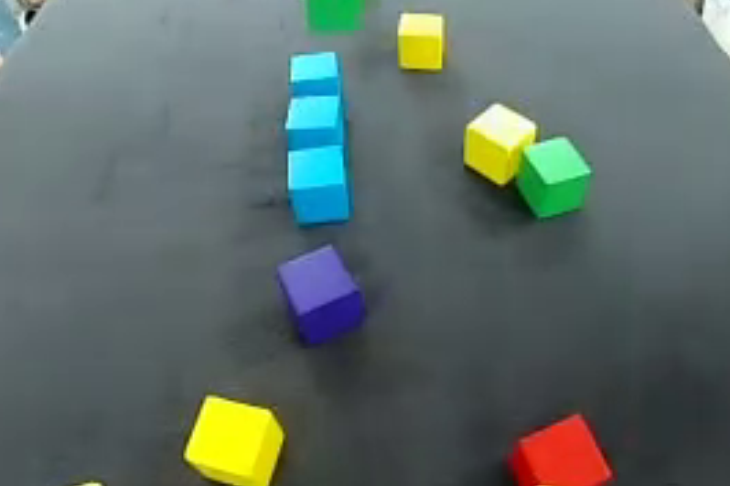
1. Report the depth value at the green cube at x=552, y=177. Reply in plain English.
28.5 cm from the camera.
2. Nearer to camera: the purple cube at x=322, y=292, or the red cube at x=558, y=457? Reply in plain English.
The red cube is closest.
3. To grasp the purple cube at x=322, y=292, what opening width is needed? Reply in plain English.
roughly 3.1 cm
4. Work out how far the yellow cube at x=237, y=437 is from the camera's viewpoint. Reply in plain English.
Roughly 23.1 cm.
